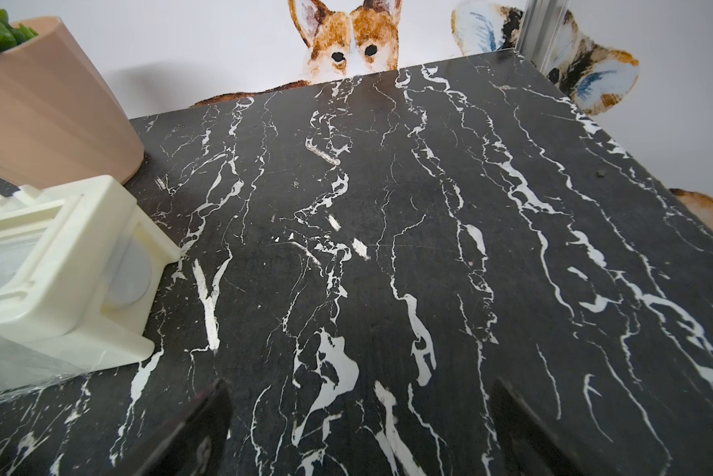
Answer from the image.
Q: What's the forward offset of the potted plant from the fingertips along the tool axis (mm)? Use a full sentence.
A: Measured along the approach axis, the fingertips are short of the potted plant by 187 millimetres.
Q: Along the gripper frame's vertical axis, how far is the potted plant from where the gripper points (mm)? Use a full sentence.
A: In the gripper frame, the vertical correction needed to align with the potted plant is 59 millimetres up.
